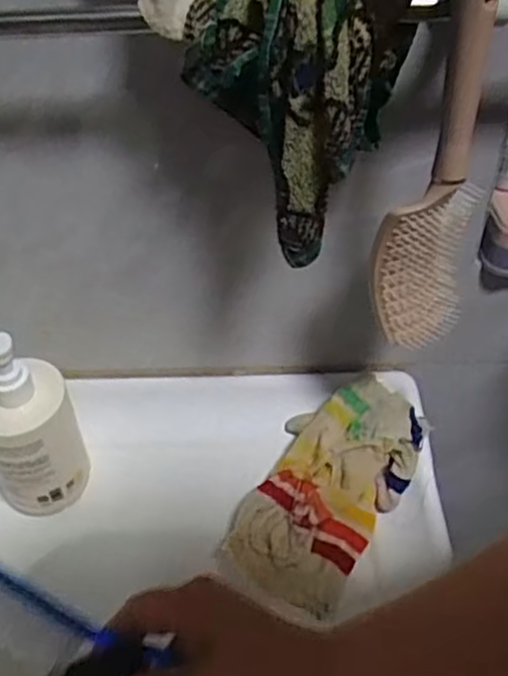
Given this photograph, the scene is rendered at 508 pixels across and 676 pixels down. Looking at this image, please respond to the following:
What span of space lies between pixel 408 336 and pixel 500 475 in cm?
36.2

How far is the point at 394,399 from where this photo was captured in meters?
0.616

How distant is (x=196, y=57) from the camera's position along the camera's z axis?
36.4 centimetres

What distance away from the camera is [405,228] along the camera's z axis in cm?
45.1

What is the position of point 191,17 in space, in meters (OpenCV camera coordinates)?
(-0.034, -0.173, 0.367)

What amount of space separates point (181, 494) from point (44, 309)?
0.216m

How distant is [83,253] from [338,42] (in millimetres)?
313

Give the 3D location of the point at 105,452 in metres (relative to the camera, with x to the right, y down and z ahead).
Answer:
(-0.139, 0.107, 0.655)

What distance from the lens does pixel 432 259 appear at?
475mm

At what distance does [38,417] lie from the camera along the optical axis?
534 mm

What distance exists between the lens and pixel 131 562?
2.011ft

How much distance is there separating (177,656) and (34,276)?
0.353 m

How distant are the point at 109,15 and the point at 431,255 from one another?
0.254 m

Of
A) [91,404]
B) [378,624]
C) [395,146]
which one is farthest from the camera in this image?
[91,404]

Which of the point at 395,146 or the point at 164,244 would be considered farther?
the point at 164,244

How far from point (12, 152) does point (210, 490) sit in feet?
1.163

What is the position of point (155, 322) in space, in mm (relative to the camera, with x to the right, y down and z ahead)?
(-91, -14, 644)

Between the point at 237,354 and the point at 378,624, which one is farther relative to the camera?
the point at 237,354

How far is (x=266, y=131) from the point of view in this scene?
404 millimetres

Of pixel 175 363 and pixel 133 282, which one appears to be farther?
pixel 175 363

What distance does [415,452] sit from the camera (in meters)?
0.610

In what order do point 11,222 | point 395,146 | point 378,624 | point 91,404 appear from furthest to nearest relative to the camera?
point 91,404 > point 11,222 > point 395,146 > point 378,624

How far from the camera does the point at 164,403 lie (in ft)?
2.198
